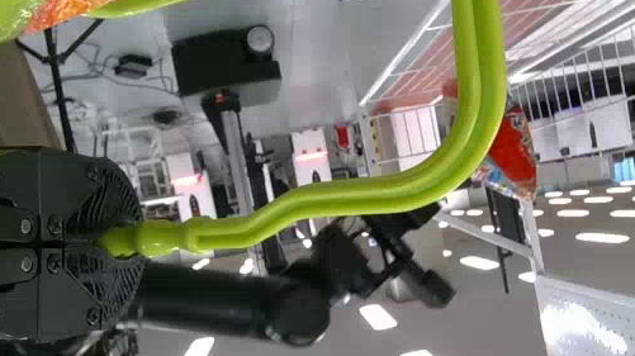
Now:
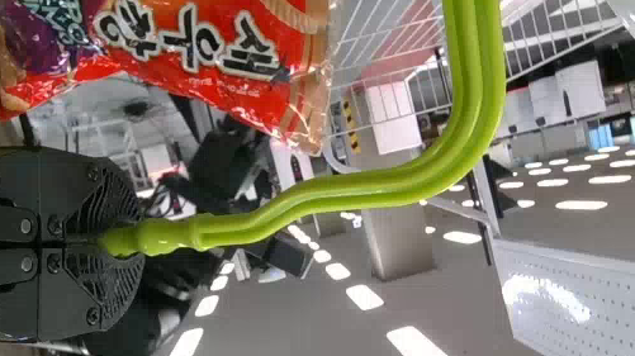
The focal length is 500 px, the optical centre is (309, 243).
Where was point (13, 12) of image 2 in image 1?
moved
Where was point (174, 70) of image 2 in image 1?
moved
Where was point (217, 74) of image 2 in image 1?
moved
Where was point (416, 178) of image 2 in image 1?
moved
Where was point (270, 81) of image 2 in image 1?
moved
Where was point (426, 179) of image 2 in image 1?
moved
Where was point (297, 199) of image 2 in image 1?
moved
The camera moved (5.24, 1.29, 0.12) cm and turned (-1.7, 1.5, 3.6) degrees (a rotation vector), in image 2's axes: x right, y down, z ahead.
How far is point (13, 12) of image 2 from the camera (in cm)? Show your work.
Match in image 1: it moved, so can't triangulate
Estimated depth ≈ 24.0 cm
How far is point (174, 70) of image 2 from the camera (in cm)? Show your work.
Match in image 1: it moved, so can't triangulate
Estimated depth ≈ 22.6 cm
